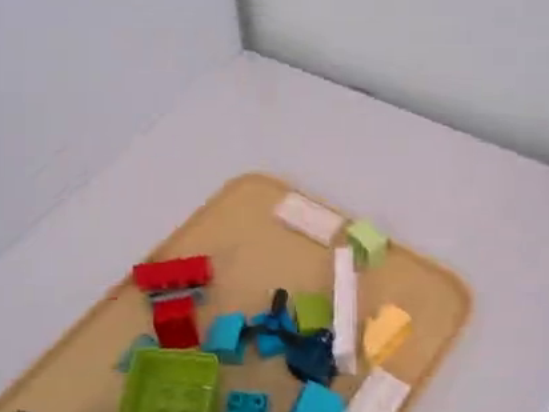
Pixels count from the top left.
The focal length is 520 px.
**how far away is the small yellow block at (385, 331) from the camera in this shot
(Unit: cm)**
40.2

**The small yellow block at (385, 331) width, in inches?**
1.8

